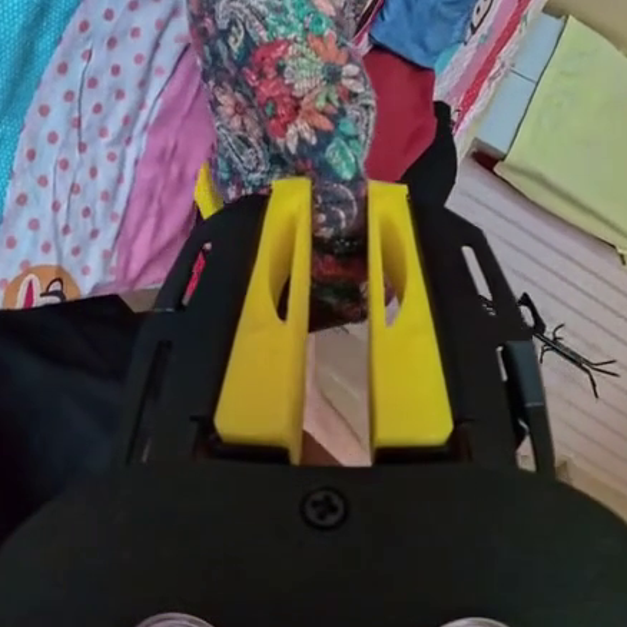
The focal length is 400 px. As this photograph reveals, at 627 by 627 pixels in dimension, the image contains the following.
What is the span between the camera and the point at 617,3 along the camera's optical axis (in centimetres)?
95.3

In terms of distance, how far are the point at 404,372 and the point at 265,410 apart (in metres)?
0.026

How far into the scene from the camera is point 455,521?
0.053m

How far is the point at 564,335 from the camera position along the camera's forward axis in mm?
2043

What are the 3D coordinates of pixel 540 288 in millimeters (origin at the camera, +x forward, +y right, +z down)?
(2019, 1232, -81)

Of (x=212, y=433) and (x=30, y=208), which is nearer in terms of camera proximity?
(x=212, y=433)

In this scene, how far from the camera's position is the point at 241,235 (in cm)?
9.9

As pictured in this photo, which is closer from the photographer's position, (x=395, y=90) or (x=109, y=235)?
(x=109, y=235)

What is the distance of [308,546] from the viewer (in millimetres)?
53

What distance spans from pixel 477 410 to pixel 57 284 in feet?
0.904

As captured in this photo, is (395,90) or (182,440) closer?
(182,440)

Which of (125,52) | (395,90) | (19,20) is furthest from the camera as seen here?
(395,90)

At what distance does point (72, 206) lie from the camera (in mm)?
237

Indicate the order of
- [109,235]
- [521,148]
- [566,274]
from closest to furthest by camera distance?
[109,235], [521,148], [566,274]

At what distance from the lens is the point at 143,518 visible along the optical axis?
0.055 meters

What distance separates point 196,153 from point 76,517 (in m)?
0.307

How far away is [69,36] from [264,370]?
0.737ft

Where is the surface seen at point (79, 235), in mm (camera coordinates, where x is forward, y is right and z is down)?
(252, -162, -45)

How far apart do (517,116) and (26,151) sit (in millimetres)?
1743

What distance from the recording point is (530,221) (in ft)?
6.279

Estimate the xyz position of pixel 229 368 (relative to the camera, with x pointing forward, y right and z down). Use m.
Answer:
(0.078, -0.016, 0.011)

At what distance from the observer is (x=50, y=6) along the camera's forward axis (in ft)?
0.474
